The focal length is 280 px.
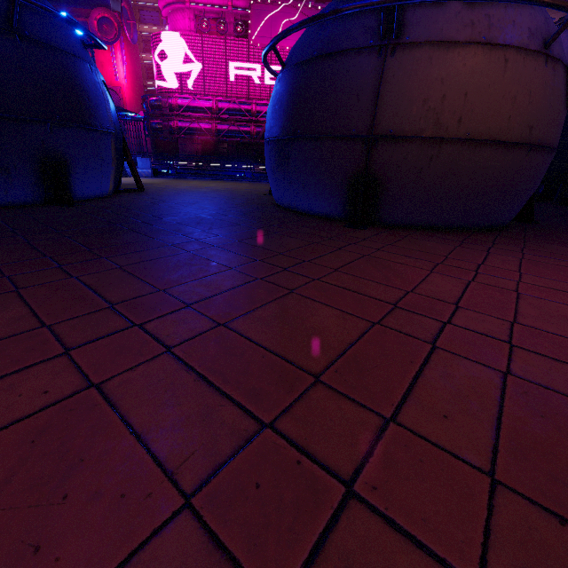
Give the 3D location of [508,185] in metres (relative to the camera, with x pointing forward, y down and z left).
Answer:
(5.77, -1.99, -4.55)

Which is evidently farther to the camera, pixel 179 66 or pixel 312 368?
pixel 179 66

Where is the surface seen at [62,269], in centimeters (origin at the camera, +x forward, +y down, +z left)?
(306, -16, 238)

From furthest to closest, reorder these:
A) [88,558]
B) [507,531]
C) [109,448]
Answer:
[109,448] → [507,531] → [88,558]

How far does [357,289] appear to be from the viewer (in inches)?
116

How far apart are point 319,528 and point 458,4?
751 cm

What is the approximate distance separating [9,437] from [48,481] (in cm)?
35

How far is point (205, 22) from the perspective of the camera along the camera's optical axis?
1382 inches

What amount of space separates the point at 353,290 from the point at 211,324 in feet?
4.90

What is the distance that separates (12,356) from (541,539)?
2.73 m

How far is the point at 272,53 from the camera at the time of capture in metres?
36.2

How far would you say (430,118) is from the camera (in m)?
5.12

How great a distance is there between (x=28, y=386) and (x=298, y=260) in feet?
9.34

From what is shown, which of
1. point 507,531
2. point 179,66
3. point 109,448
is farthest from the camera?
point 179,66

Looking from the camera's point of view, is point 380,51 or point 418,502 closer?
point 418,502

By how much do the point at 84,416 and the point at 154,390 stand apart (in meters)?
0.32

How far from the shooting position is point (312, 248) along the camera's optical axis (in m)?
4.29

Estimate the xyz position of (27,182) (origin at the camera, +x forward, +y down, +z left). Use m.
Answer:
(6.15, -2.20, 5.54)

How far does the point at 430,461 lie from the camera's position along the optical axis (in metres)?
1.26

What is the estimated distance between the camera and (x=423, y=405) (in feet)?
5.10

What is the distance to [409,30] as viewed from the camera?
5035 mm

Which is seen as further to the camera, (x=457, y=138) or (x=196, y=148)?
(x=196, y=148)

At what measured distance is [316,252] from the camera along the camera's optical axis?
4.12 m
